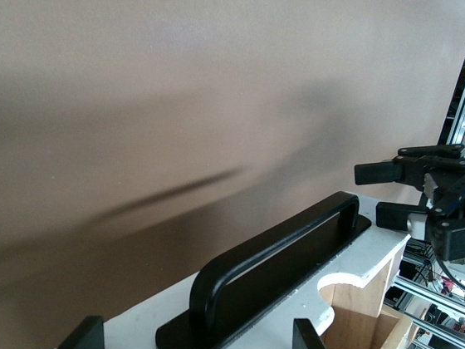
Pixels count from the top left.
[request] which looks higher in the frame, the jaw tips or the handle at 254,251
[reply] the handle at 254,251
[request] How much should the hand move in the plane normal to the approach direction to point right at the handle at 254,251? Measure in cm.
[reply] right by 3.1 centimeters, up by 3.1 centimeters
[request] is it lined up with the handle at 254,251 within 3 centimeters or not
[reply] no
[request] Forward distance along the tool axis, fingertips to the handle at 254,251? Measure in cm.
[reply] ~3.2 centimeters
